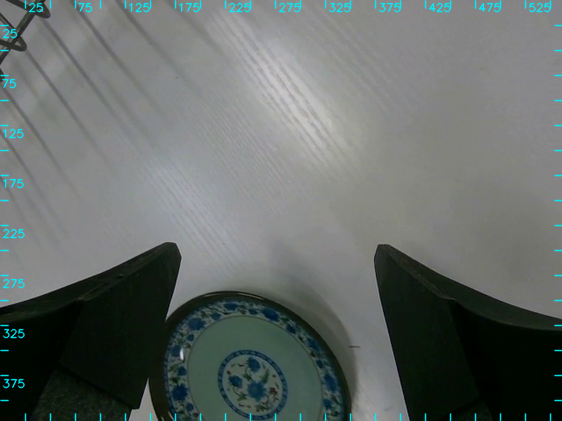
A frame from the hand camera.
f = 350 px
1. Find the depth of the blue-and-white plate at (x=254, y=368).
Around 24.8 centimeters.
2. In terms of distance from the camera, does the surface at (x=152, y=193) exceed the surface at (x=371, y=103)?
Yes.
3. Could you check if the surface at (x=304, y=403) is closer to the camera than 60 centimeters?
Yes.
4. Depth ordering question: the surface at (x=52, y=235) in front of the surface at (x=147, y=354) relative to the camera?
No.
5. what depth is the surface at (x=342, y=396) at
Around 22.0 centimeters.
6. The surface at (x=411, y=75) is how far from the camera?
Around 20.4 centimeters.
